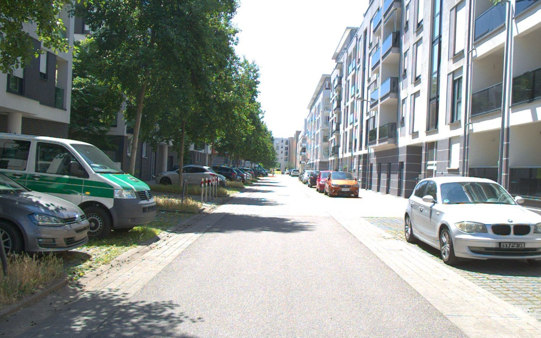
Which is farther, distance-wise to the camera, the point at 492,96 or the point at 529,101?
the point at 492,96

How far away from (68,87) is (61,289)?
67.9 feet

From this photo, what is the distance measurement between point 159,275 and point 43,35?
4.77 metres

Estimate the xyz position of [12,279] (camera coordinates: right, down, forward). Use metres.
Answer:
(-2.96, 1.21, 5.91)

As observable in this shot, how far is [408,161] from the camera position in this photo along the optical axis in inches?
1199

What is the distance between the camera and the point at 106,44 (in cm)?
1960

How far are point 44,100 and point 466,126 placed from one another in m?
18.0

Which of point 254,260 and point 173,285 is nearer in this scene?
point 173,285

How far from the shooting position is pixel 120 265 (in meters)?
8.09

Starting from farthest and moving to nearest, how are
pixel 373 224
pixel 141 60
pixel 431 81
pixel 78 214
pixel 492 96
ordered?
pixel 431 81 > pixel 492 96 > pixel 141 60 > pixel 373 224 > pixel 78 214

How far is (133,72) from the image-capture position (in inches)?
686

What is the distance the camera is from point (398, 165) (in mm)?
32233

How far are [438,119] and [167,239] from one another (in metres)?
17.2

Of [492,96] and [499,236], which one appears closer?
[499,236]

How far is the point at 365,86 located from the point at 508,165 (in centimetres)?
3025

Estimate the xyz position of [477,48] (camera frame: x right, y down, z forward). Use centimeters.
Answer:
(819, -456, 1990)

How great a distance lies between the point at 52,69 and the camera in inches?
914

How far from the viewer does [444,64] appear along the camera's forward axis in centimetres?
2390

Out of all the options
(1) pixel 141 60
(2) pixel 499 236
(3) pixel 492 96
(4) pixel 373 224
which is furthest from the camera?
(3) pixel 492 96

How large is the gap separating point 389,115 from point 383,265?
2946 cm

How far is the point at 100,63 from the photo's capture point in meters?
16.9

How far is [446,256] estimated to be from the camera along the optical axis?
874 centimetres

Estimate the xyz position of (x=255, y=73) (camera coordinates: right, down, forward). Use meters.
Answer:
(-1.48, -9.31, 52.20)
